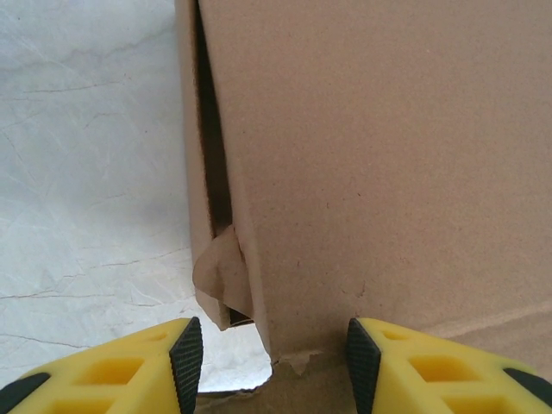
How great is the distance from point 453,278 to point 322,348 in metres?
0.052

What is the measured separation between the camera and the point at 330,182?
11.2 centimetres

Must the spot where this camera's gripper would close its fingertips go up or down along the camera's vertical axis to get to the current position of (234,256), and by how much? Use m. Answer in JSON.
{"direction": "up", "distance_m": 0.019}

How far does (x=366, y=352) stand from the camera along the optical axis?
0.249ft

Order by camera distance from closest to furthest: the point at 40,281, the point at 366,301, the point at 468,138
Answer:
the point at 366,301
the point at 468,138
the point at 40,281

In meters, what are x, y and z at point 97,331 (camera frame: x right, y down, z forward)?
(-0.086, 0.061, 0.167)

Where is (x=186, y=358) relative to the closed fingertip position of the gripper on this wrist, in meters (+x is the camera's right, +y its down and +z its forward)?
(-0.021, 0.000, -0.014)

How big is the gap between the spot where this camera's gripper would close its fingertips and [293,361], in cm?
1.1

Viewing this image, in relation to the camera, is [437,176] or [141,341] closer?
[141,341]

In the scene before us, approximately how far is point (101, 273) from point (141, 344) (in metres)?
0.110

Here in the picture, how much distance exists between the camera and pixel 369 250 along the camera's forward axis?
0.358 feet

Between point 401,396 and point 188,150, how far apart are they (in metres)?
0.153

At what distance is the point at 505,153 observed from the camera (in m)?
0.131

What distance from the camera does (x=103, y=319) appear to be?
16.8 centimetres

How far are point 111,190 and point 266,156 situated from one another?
0.100m

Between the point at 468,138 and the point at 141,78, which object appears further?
the point at 141,78

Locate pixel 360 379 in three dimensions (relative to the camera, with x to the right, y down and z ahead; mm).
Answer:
(22, 41, 81)

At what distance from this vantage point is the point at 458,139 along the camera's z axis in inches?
5.03

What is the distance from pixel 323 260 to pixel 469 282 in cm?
5.3

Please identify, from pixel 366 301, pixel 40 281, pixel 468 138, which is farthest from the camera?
pixel 40 281

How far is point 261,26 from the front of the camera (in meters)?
0.121

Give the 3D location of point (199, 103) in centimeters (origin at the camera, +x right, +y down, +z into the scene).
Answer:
(-3.6, -5.3, 17.1)

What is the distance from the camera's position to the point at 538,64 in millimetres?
146

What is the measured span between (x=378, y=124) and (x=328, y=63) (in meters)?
0.029

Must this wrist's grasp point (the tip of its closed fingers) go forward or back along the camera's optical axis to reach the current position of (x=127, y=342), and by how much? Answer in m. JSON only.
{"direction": "back", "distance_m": 0.019}

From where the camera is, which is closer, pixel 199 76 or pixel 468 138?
pixel 468 138

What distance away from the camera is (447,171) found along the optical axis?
0.123 meters
